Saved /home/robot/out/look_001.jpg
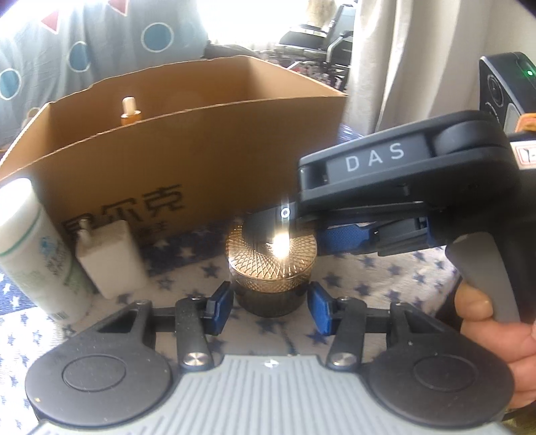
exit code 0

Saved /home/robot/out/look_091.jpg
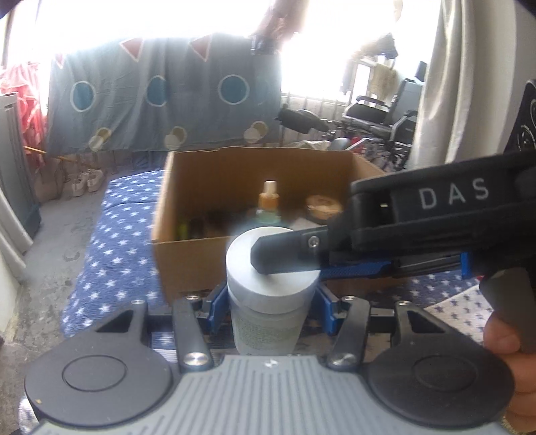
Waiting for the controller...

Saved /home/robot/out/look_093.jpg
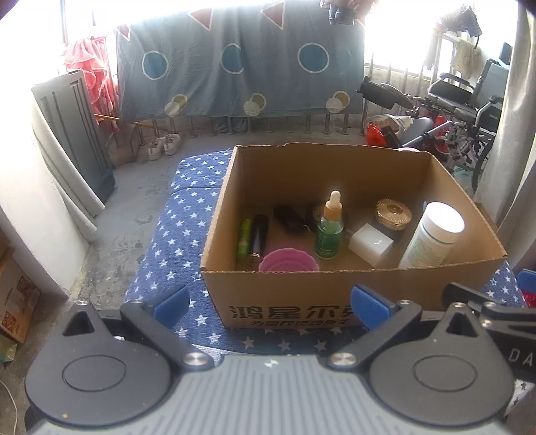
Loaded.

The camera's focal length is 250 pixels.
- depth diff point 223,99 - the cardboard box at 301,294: 56 inches
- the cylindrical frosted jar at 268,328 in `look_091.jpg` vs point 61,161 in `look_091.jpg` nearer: the cylindrical frosted jar at 268,328 in `look_091.jpg`
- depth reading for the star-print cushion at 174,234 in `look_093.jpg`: 15 inches
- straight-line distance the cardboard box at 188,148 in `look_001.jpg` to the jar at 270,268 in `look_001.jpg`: 4 inches
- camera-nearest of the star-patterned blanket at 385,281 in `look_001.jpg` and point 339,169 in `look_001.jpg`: point 339,169 in `look_001.jpg`
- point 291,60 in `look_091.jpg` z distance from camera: 64 inches
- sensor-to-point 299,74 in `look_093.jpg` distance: 60 inches
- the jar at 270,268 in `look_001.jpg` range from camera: 5 inches
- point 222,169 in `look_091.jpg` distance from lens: 15 inches
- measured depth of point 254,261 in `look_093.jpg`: 13 inches
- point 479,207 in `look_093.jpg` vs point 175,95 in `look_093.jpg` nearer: point 479,207 in `look_093.jpg`
